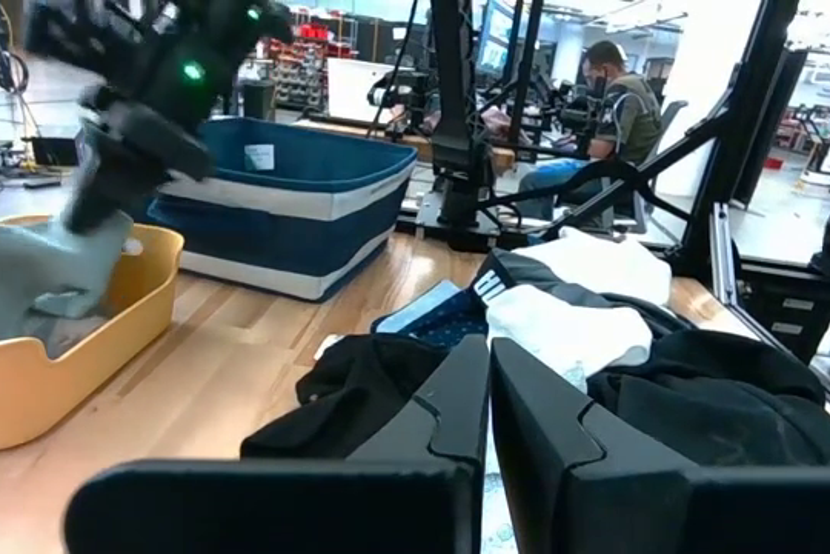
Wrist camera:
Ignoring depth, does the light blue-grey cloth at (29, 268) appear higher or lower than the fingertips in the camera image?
higher
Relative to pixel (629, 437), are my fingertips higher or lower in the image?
higher
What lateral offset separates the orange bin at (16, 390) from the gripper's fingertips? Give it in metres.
0.259 metres to the left
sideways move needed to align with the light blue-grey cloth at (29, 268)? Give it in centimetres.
29.4 centimetres to the left
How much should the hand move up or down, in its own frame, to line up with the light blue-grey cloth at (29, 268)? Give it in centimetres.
5.0 centimetres down
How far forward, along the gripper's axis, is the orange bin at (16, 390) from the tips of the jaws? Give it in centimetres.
14.9 centimetres
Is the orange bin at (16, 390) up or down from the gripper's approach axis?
down
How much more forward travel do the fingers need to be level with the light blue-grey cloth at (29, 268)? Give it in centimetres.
22.1 centimetres
